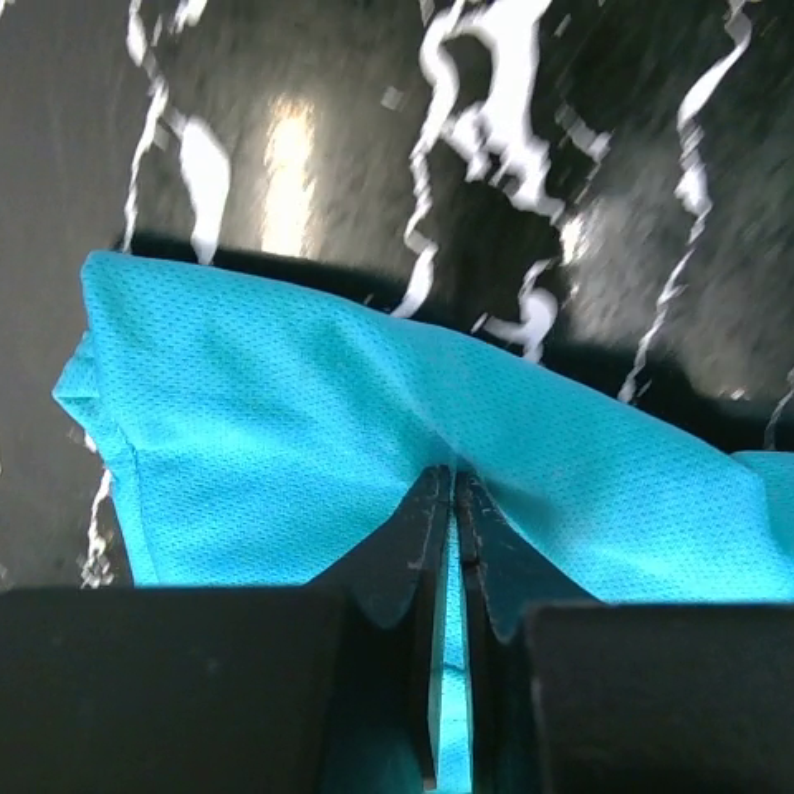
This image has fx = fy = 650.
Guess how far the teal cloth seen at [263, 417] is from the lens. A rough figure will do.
Maybe 5 in.

